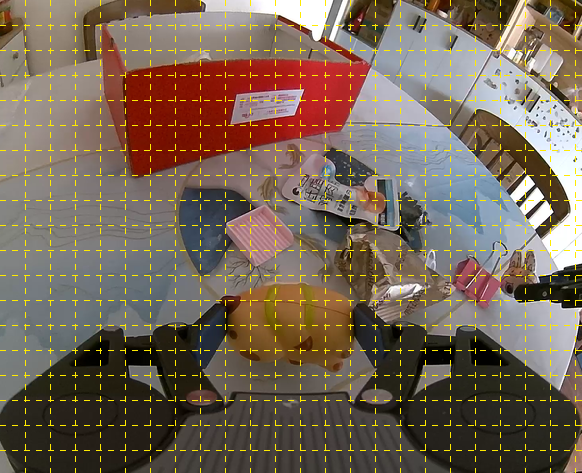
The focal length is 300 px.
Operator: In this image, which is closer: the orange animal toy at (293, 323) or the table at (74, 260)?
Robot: the orange animal toy
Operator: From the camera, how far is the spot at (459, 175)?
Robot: around 42.5 cm
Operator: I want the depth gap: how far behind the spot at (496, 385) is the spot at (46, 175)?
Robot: around 17.2 cm
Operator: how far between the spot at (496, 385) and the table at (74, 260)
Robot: around 26.0 cm
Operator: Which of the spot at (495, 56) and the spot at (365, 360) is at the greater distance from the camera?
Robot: the spot at (495, 56)
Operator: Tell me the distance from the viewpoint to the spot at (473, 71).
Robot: around 157.0 cm
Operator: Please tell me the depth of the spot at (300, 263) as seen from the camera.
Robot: around 24.4 cm
